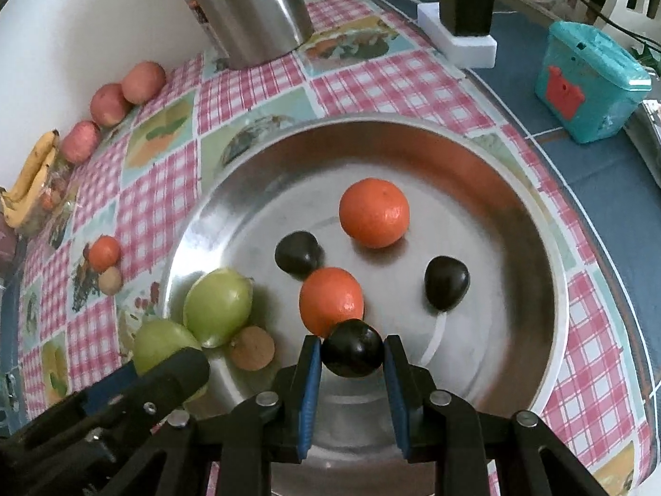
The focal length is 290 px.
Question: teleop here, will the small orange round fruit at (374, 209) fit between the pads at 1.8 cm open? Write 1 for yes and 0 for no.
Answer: 0

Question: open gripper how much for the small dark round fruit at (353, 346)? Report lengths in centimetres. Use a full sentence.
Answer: The real-world width of the small dark round fruit at (353, 346) is close to 2.5 cm.

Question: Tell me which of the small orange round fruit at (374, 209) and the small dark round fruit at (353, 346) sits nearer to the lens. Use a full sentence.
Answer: Of the small orange round fruit at (374, 209) and the small dark round fruit at (353, 346), the one in front from the camera's view is the small dark round fruit.

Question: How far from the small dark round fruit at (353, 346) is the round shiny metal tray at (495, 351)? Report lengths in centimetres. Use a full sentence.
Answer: In the real scene, the round shiny metal tray at (495, 351) and the small dark round fruit at (353, 346) are separated by 8.4 cm, point to point.

